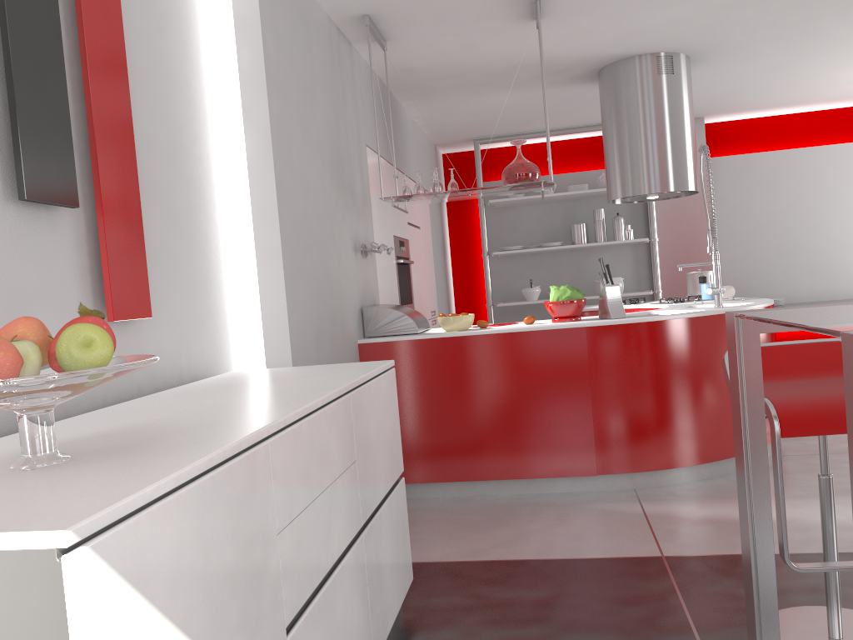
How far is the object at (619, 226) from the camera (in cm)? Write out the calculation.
Opposite edges: (618, 212), (619, 241)
Actual span ≈ 27.8 cm
Span in pixels = √((619 − 618)² + (241 − 212)²) = 29 px
Focal length ≈ 740 px
Distance = focal length × actual span / span in pixels = 740 × 27.8 / 29 = 709.4 cm
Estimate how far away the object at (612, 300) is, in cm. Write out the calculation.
Opposite edges: (612, 284), (612, 318)
Actual span ≈ 18.1 cm
Span in pixels = 318 − 284 = 34 px
Distance = focal length × actual span / span in pixels = 740 × 18.1 / 34 = 393.9 cm
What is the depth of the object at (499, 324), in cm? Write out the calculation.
Opposite edges: (471, 326), (522, 322)
Actual span ≈ 29.5 cm
Span in pixels = √((522 − 471)² + (326 − 322)²) = 51 px
Distance = focal length × actual span / span in pixels = 740 × 29.5 / 51 = 428.0 cm
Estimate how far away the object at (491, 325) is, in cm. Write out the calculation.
Opposite edges: (470, 327), (518, 324)
Actual span ≈ 27.6 cm
Span in pixels = √((518 − 470)² + (327 − 324)²) = 48 px
Distance = focal length × actual span / span in pixels = 740 × 27.6 / 48 = 425.5 cm
